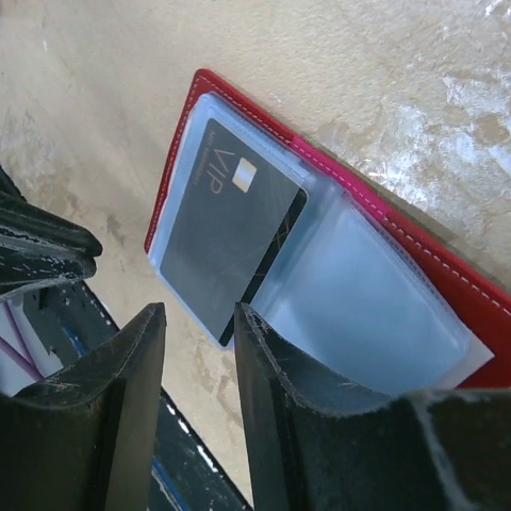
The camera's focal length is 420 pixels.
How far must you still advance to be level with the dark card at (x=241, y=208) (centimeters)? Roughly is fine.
4 centimeters or so.
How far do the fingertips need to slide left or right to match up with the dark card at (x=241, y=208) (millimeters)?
From here, 17 millimeters right.
